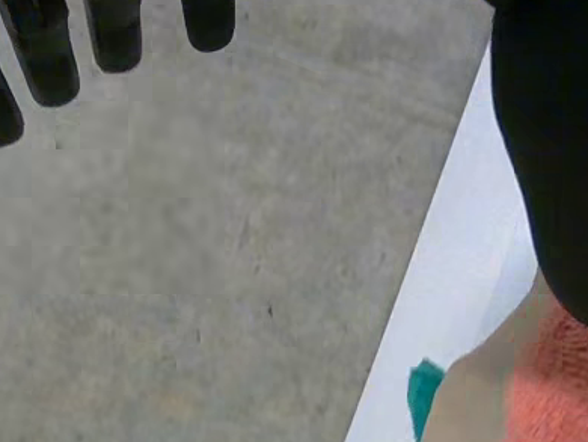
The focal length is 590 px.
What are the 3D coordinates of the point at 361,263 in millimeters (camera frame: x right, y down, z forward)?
(57, 37, 522)

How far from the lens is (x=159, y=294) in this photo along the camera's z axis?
19.54 inches

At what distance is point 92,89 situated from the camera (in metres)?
0.497

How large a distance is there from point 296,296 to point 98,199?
18.8 cm

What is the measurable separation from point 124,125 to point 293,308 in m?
0.213

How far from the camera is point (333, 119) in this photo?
52.5cm

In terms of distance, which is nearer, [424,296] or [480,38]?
[424,296]

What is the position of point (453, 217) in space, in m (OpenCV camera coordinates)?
(0.118, -0.001, 0.461)

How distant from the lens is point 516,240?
0.344 meters

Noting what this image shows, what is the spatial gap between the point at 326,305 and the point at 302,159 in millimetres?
128

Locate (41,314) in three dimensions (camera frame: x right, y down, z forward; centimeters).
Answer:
(-21.6, 7.9, 48.1)

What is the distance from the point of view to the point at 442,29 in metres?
0.541

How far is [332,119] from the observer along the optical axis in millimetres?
525

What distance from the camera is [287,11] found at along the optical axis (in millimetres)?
524

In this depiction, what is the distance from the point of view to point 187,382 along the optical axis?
496 mm

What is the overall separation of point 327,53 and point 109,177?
21.5 centimetres

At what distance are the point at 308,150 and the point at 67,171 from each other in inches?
8.14

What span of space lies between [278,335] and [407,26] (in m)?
0.288

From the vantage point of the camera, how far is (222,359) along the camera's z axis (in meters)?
0.501
